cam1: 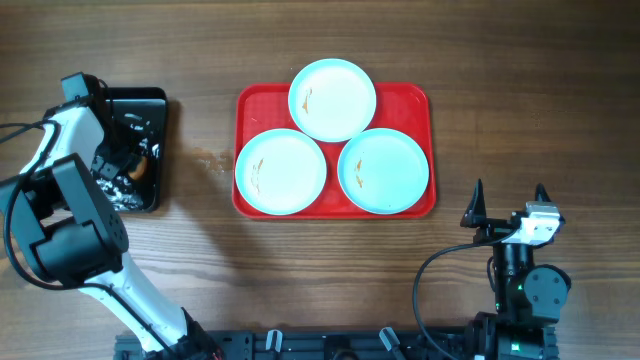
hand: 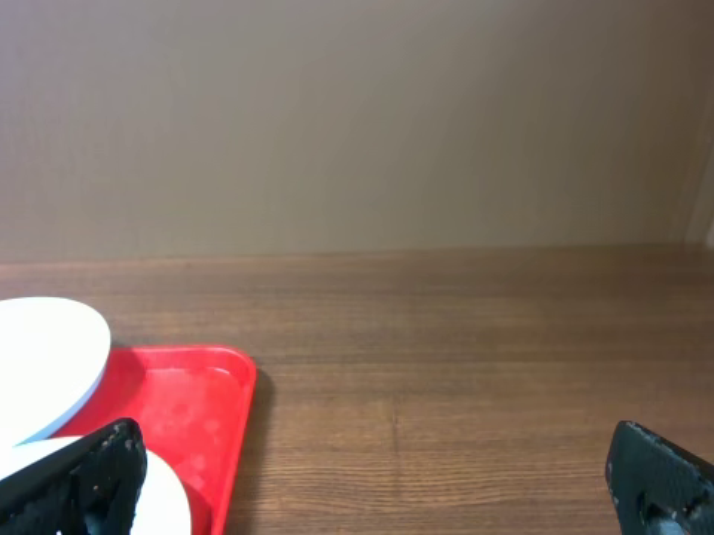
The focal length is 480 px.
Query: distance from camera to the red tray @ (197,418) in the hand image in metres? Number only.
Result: 0.356
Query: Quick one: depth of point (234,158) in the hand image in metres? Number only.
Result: 0.575
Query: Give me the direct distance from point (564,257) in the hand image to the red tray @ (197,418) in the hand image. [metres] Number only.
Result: 0.477
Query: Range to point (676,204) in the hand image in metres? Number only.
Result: 0.627
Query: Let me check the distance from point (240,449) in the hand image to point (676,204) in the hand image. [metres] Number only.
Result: 0.628
